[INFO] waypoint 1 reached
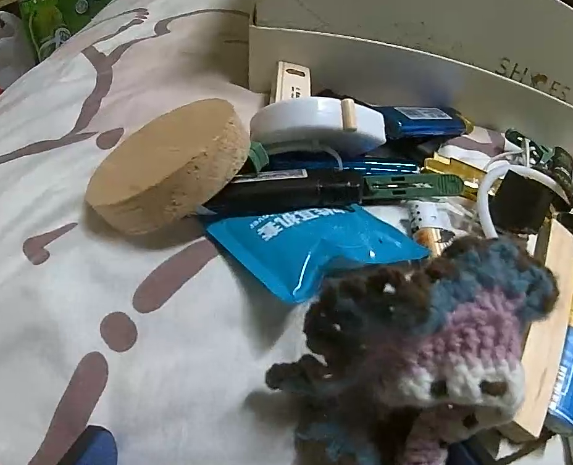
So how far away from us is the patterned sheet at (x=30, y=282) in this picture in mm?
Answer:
116
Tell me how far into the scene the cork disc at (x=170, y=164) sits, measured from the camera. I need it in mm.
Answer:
122
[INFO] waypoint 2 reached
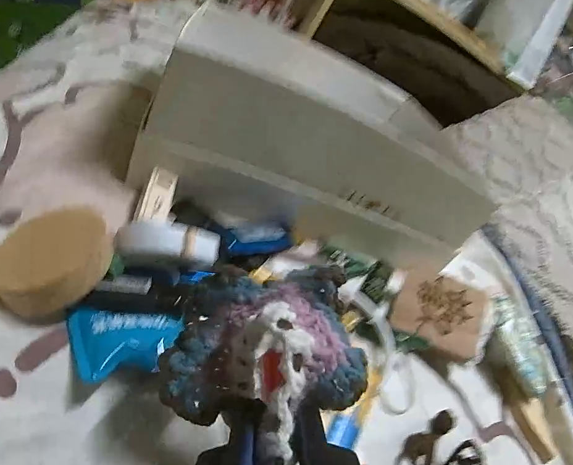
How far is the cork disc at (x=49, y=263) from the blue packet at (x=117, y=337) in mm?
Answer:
48
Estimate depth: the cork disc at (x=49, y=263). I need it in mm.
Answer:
149
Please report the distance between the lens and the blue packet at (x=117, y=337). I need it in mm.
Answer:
154
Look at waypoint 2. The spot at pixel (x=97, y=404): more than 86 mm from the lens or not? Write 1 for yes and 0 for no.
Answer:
1
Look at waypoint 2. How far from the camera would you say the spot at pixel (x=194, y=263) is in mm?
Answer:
202
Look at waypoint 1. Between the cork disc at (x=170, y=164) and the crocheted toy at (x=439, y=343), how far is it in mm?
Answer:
98
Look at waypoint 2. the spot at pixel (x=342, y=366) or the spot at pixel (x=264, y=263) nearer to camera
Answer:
spot at pixel (x=342, y=366)
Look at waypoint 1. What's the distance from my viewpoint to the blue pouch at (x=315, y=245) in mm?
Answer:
123
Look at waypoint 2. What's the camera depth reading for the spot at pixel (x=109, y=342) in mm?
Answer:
150
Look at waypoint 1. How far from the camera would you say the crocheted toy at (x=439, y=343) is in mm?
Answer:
70
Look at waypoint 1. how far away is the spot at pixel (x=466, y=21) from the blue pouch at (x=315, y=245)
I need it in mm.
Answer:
175
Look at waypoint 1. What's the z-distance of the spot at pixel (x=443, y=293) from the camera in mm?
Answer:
70
